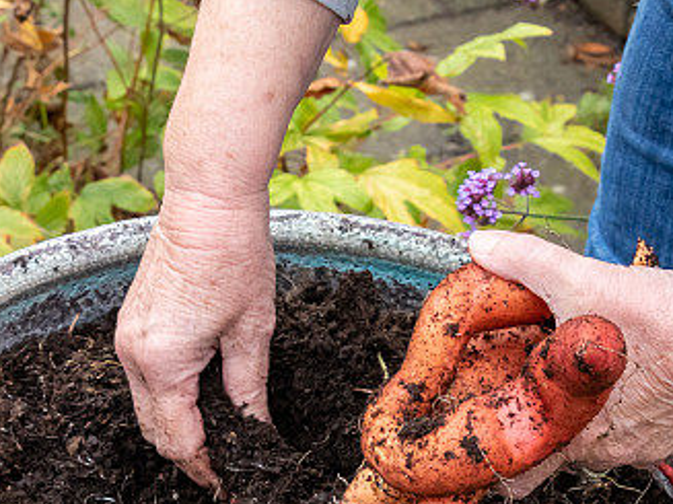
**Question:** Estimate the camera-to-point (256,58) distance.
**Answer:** Approx. 1.3 m

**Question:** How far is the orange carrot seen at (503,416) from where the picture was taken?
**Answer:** Approx. 1.2 m

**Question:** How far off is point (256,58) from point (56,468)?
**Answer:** Approx. 0.3 m

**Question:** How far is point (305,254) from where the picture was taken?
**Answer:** Approx. 1.5 m

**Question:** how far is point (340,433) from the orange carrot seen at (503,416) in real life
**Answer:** Approx. 0.3 m

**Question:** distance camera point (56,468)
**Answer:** Approx. 1.4 m

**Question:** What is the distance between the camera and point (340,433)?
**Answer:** Approx. 1.4 m

